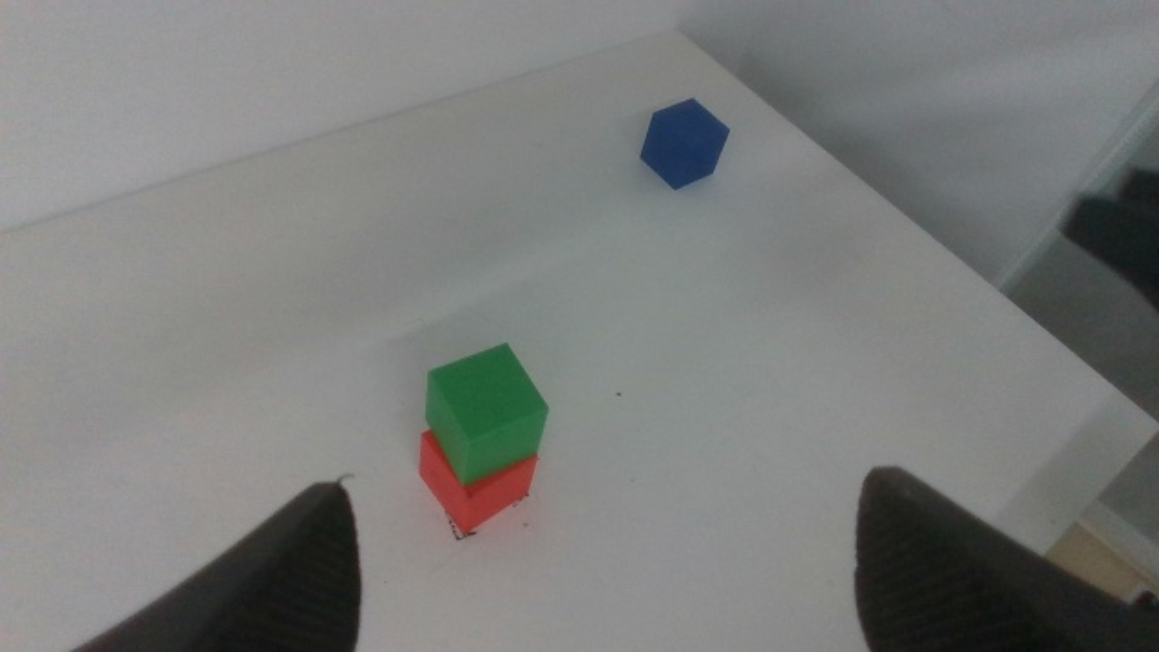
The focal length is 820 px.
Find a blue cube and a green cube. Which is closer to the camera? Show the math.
Blue cube: pixel (685, 129), depth ≈ 70.1 cm
Green cube: pixel (484, 401), depth ≈ 42.7 cm
Comparison: 42.7 < 70.1
Answer: green cube
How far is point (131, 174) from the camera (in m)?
0.62
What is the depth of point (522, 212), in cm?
67.7
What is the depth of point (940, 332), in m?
0.66
